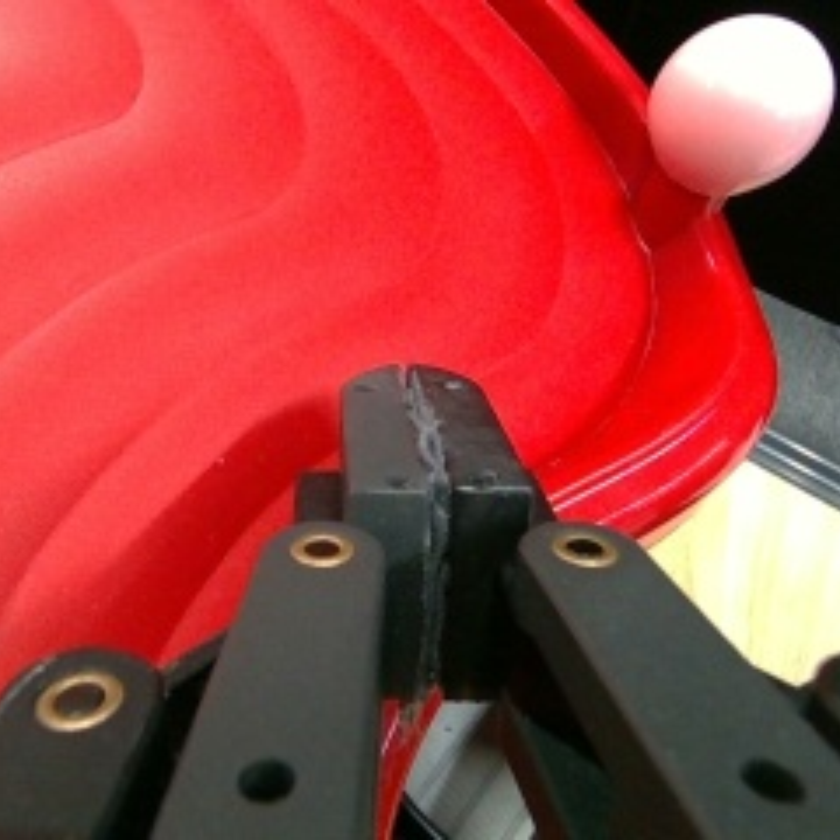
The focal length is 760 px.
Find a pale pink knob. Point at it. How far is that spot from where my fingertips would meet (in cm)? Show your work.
Where the fingertips would meet: pixel (394, 470), depth ≈ 11.4 cm
Pale pink knob: pixel (743, 85), depth ≈ 13.4 cm
Ahead = object depth − fingertip depth = 13.4 − 11.4 = 2.0 cm
Right of the fingertips ≈ 6.4 cm
Down from the fingertips ≈ -6.7 cm
Distance = √(ahead² + right² + down²) = √(2.0² + 6.4² + (-6.7)²) = 9.5 cm
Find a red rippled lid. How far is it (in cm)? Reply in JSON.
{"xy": [15, 246], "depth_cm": 9.9}
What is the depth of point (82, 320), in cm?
10.0
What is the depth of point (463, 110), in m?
0.146
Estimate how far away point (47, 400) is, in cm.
9.5
